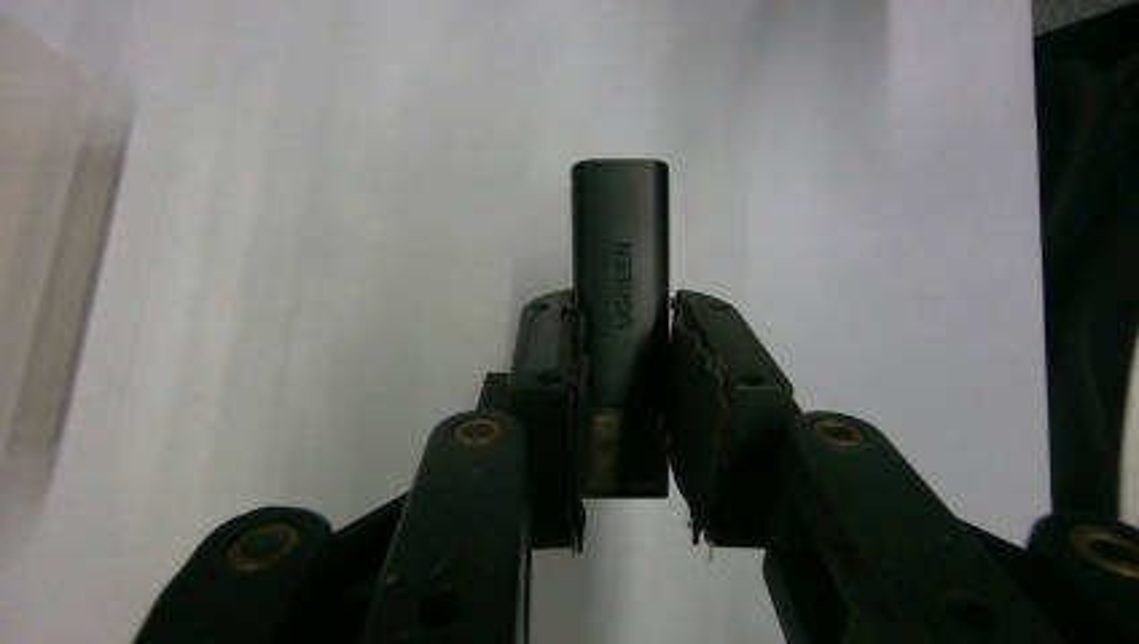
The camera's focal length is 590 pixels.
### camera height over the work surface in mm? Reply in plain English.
The camera is at 162 millimetres.

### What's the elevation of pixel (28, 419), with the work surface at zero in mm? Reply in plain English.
Its height is 0 millimetres.

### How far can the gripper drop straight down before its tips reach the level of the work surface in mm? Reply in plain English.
I'd estimate 49 millimetres.

